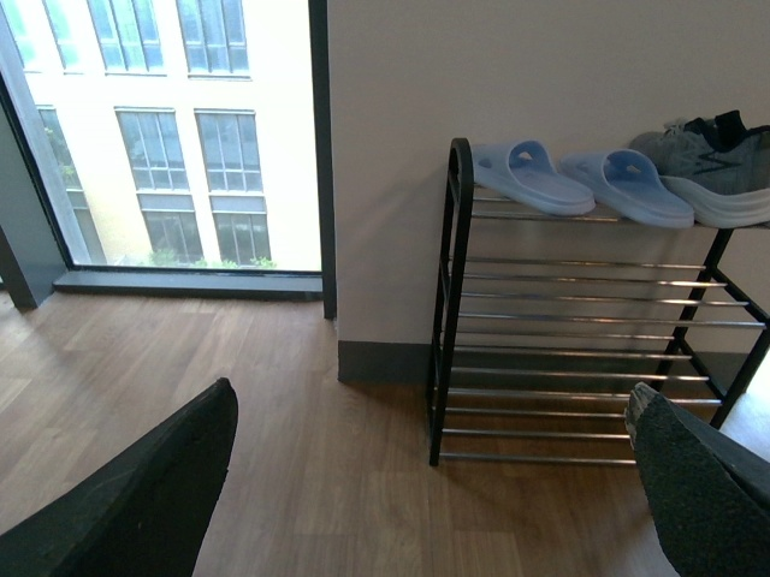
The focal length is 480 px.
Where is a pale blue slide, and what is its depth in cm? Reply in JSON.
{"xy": [517, 168], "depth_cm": 63.3}
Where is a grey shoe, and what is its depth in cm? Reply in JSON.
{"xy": [715, 153], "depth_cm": 57.5}
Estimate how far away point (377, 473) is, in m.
0.834
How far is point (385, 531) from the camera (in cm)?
74.9
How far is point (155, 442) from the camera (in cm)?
7.7
